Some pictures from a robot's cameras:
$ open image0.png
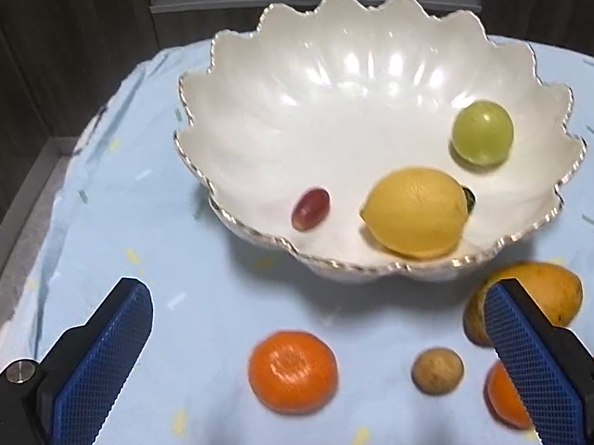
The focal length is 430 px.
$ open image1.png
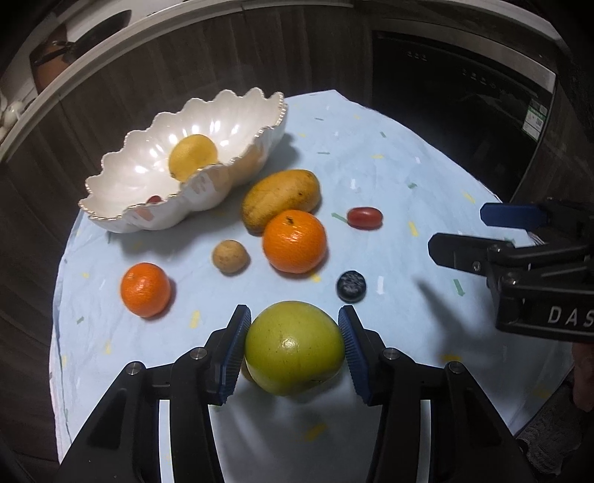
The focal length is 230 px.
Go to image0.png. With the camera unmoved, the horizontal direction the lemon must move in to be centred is left.
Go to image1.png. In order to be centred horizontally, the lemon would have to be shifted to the right.
